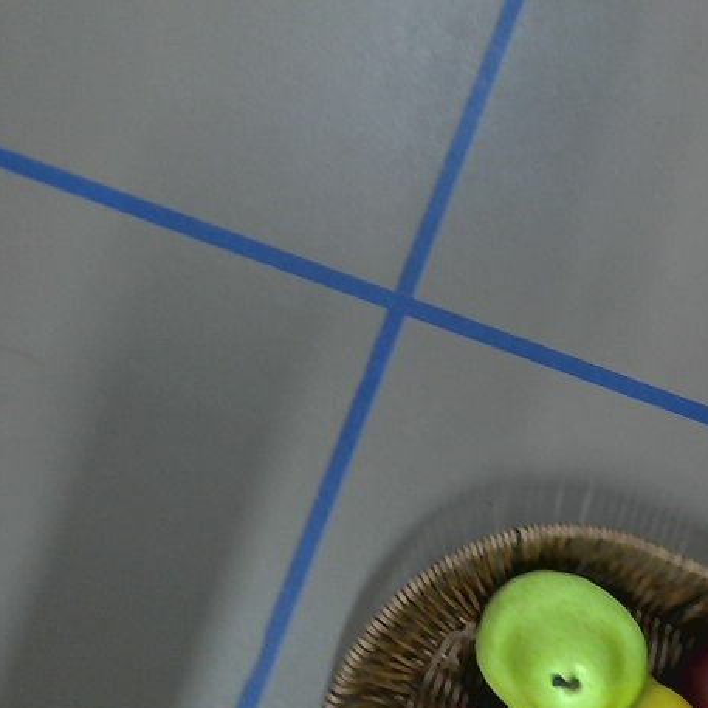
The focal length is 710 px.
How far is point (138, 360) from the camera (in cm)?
36.1
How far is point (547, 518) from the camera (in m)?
0.38
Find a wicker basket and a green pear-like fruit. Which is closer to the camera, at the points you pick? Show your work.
Wicker basket: at (408, 670), depth ≈ 35.0 cm
Green pear-like fruit: at (560, 646), depth ≈ 30.5 cm
Comparison: 30.5 < 35.0
Closer to the camera: green pear-like fruit
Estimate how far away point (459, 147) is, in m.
0.39
